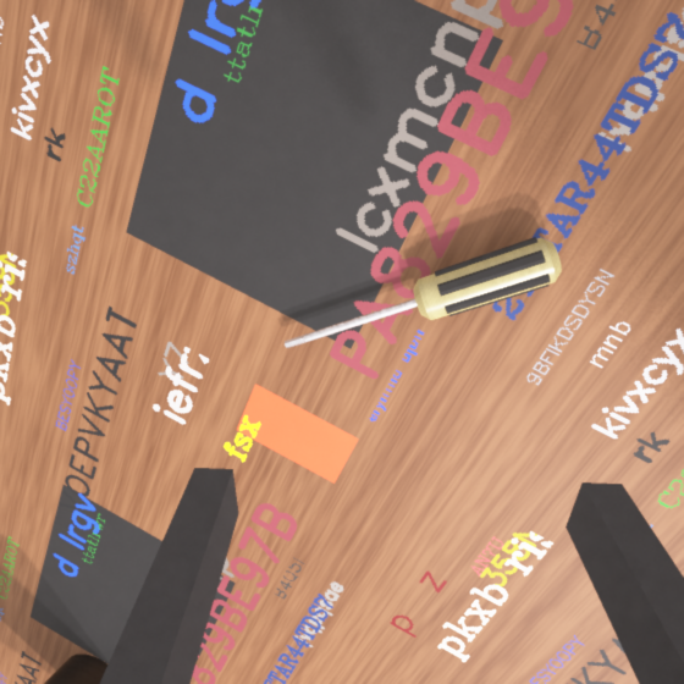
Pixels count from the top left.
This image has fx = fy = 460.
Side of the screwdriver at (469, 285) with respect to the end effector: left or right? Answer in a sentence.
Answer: The side of the gripper that the screwdriver at (469, 285) is on is the right.
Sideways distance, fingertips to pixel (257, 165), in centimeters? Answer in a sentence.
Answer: The arm's lateral step to align the jaws with pixel (257, 165) is 5.3 centimeters to the left.
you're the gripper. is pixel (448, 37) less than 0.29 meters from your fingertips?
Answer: yep
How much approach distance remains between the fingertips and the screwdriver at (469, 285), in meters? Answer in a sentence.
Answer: The along-axis distance from the fingertips to the screwdriver at (469, 285) works out to 0.097 meters.
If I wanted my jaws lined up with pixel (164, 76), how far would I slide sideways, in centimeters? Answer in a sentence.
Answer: The horizontal offset in the image from the tool tip to pixel (164, 76) is 9.2 centimeters to the left.
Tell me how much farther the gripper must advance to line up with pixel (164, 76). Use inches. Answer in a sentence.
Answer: The remaining forward travel before the fingers are even with pixel (164, 76) is 6.1 inches.
